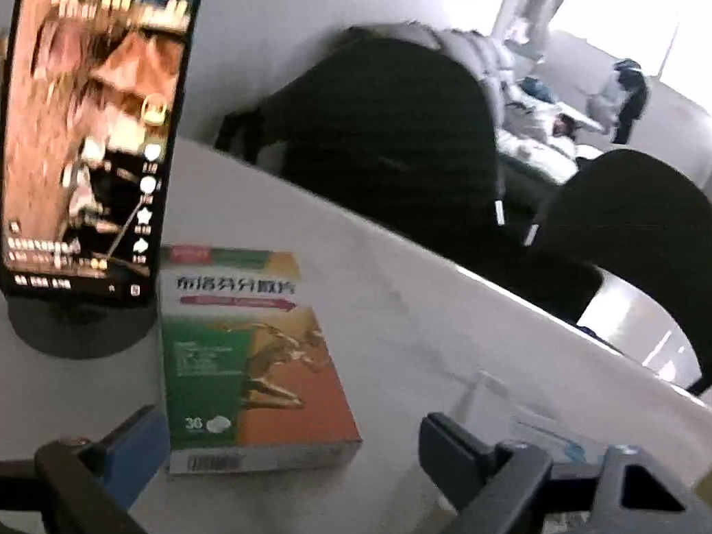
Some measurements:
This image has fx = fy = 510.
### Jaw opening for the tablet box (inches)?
3.3

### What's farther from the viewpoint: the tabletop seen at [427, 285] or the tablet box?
tabletop

